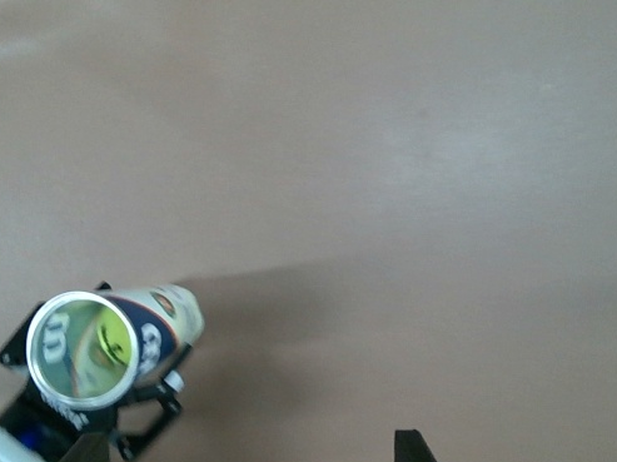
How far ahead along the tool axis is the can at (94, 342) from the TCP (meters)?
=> Estimated 0.174 m.
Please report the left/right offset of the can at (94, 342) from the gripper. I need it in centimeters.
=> Probably 12.1 cm to the left.
